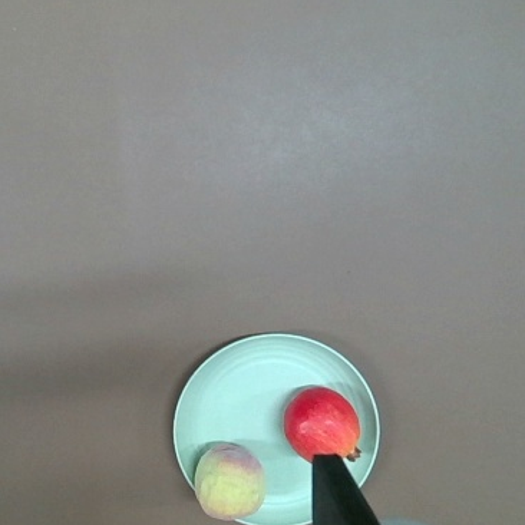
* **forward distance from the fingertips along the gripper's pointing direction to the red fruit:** 381 mm.
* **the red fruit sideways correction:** 151 mm to the right.
